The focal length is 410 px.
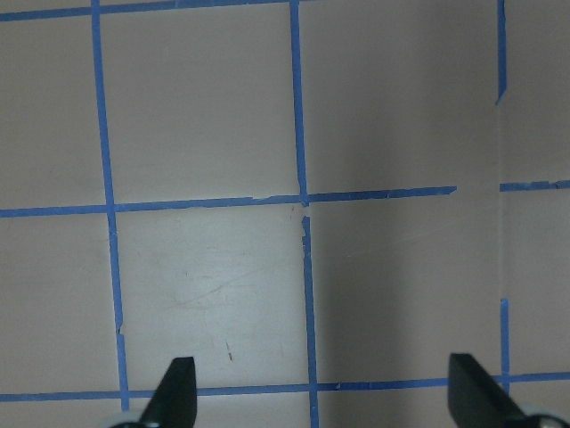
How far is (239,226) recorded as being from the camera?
0.51 m

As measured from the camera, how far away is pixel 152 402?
0.12 meters

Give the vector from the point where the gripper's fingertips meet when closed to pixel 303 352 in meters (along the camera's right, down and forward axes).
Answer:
(0.007, 0.114, 0.357)

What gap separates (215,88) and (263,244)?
197mm

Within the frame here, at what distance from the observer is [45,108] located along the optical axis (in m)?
0.50

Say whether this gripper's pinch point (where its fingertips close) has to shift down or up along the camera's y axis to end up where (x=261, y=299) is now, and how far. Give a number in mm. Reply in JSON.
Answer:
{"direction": "down", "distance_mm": 46}

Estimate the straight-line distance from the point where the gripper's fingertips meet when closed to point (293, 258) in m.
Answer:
0.35

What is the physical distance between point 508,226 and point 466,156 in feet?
0.33

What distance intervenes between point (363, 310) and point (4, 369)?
18.34 inches

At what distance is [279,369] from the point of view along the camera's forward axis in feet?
1.70

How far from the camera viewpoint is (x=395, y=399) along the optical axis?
518mm

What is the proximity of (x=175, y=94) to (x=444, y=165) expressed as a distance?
0.34 metres

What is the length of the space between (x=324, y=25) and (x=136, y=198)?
0.31 m

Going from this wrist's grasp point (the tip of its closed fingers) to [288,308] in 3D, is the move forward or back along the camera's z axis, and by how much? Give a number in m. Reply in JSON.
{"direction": "forward", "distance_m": 0.354}

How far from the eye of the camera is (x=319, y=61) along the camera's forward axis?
0.49 m

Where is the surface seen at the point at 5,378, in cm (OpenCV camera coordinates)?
(-36.2, 20.9, 52.8)

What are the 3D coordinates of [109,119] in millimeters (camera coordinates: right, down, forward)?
(-217, -117, 503)

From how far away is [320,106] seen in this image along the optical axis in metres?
0.50

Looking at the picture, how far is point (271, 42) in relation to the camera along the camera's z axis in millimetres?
492

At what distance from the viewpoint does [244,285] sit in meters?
0.51

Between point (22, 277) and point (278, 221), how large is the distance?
1.083 ft

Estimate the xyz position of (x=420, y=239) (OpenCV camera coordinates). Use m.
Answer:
(0.163, 0.029, 0.504)
